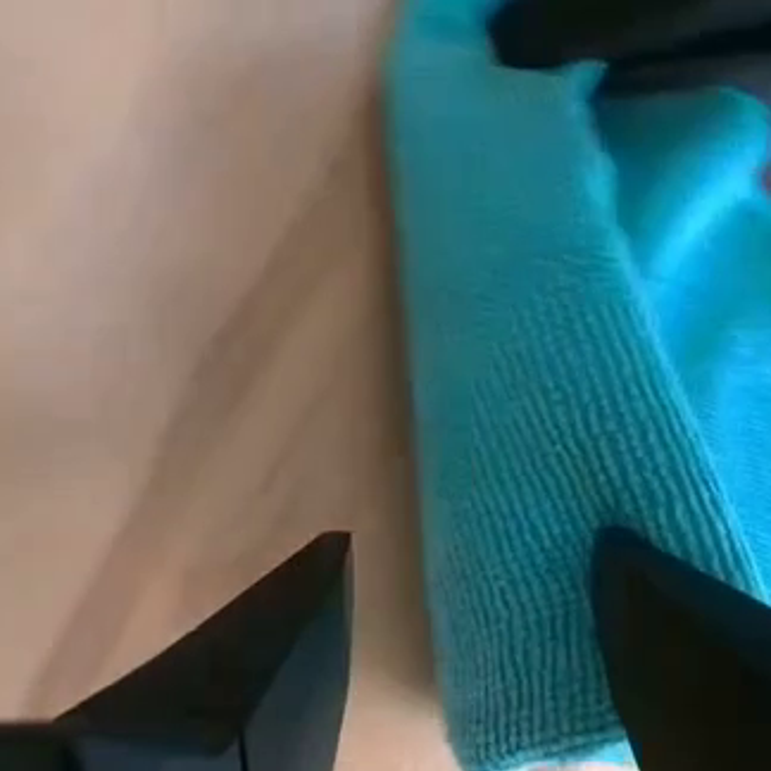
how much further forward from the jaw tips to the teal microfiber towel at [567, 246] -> 31 mm
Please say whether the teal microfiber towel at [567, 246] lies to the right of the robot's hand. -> Yep
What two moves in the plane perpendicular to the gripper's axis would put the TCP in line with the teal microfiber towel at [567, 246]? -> Right: 16 mm / up: 40 mm
